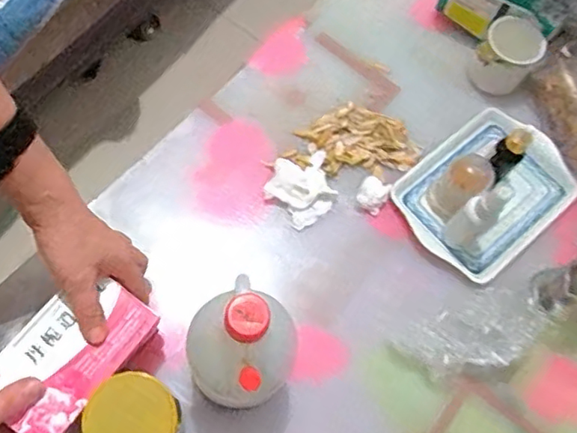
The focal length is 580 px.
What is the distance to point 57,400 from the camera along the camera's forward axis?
1.479 ft

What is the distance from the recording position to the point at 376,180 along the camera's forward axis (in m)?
0.627

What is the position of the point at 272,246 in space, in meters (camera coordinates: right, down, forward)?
(-0.017, 0.031, 0.607)

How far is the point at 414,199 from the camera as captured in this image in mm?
642

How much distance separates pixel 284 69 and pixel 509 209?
30.3 centimetres

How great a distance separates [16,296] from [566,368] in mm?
554

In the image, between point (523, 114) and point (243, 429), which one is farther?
point (523, 114)

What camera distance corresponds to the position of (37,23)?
808mm

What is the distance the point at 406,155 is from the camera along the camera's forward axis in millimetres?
662

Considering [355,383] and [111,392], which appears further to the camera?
[355,383]

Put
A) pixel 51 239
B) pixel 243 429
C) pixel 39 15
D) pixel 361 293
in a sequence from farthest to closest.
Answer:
pixel 39 15 → pixel 361 293 → pixel 243 429 → pixel 51 239

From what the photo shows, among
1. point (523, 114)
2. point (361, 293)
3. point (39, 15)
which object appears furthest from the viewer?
point (39, 15)

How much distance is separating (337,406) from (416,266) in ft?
0.541

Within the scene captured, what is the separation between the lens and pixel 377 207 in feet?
2.061

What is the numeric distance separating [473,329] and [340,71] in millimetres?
337

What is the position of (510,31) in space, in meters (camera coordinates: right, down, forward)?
(0.251, -0.208, 0.663)

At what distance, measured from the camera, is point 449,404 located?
0.566 meters

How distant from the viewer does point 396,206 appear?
0.632 m

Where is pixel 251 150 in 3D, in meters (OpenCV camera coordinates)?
(-0.042, -0.073, 0.646)

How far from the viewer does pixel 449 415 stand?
56.4 centimetres

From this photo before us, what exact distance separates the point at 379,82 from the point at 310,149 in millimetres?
131

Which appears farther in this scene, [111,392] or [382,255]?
[382,255]

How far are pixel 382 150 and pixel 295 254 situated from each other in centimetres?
15.7
